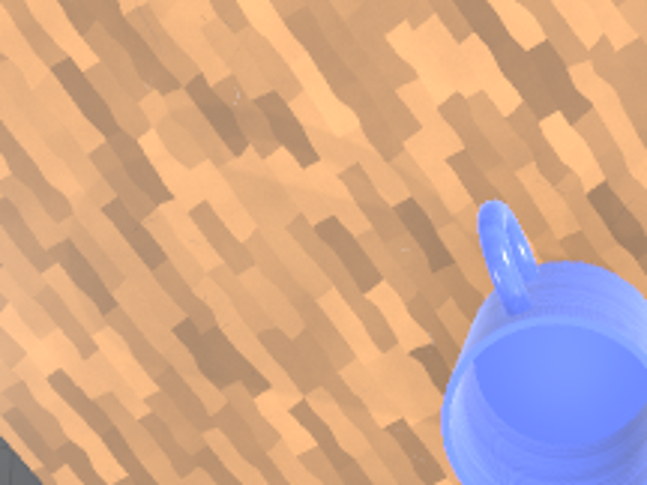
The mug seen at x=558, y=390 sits 45.0 centimeters from the camera.
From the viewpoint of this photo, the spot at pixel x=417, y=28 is 43.5 centimeters away.
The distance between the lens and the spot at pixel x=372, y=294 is 46.4 centimeters.
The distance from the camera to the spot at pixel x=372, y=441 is 47.9 centimeters.
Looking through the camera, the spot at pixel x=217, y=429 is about 49.5 centimeters away.
